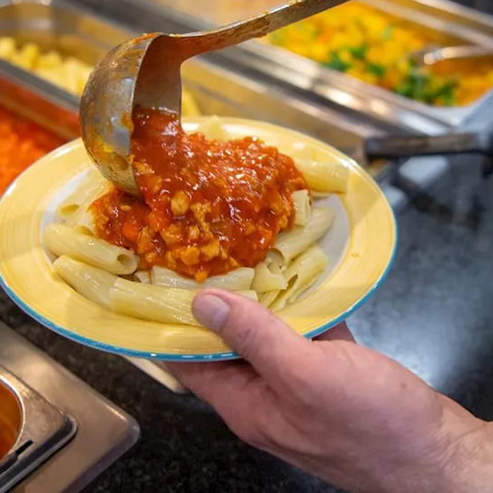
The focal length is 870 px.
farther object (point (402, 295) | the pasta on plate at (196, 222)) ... point (402, 295)
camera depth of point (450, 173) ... 785 millimetres
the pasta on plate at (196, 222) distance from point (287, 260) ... 62 millimetres
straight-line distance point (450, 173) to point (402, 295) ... 181 millimetres
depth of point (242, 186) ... 511 millimetres
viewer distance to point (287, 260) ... 520 millimetres
